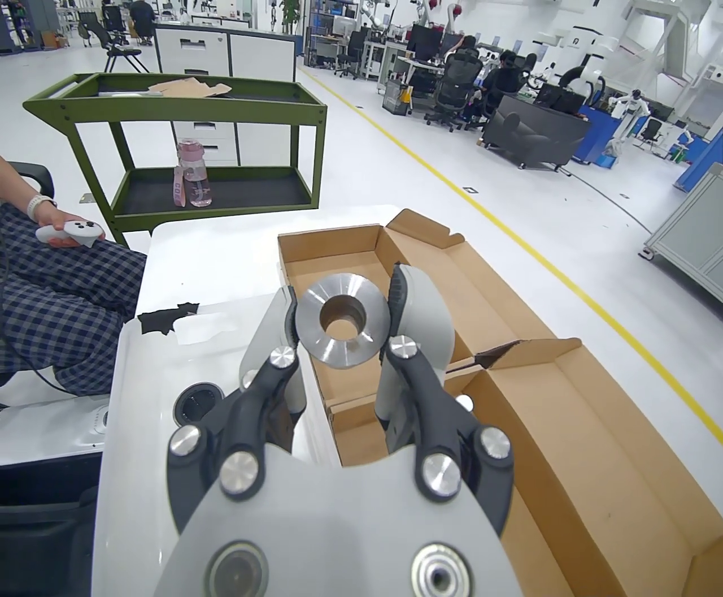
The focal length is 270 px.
If the metal cylinder at (350, 297) tows the green cart behind it, which way is the pair heading in the image, right or left?

right

From the camera's view, which way should the green cart be slid if it is meant to get closer to the metal cylinder at (350, 297) sideways: left or right?

right

After applying np.flipud to the image, which would appear lower, the metal cylinder at (350, 297) or the green cart?

the green cart

Does the metal cylinder at (350, 297) fail to be farther from the lens than the green cart?

yes

A time-of-flight sensor at the camera times light round trips. Which gives the longer round trip: the metal cylinder at (350, 297) or the green cart?

the green cart

Which of the metal cylinder at (350, 297) or the green cart leaves more empty space between itself and the top of the image?

the metal cylinder

